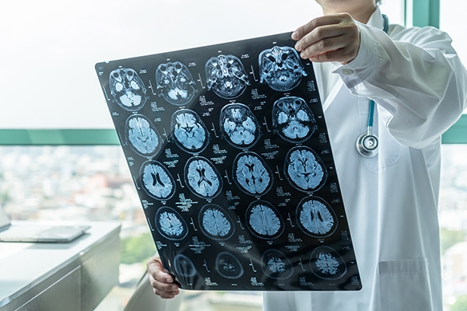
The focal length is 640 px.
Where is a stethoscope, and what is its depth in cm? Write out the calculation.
Pixel: (369, 137)
Opposite edges: (366, 155), (384, 15)
Span in the image = sqrt((384 - 366)^2 + (155 - 15)^2) = 141 px
Physical span ≈ 26.9 cm
Distance from the camera = focal length * physical span / span in the image = 640 * 26.9 / 141 = 122.1 cm
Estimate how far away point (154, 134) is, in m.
1.112
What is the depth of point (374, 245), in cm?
122.6
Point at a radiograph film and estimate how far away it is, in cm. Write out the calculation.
Pixel: (233, 166)
Opposite edges: (163, 54), (313, 290)
Span in the image = sqrt((313 - 163)^2 + (290 - 54)^2) = 280 px
Physical span ≈ 47.7 cm
Distance from the camera = focal length * physical span / span in the image = 640 * 47.7 / 280 = 109.0 cm
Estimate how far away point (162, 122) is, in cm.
109.9
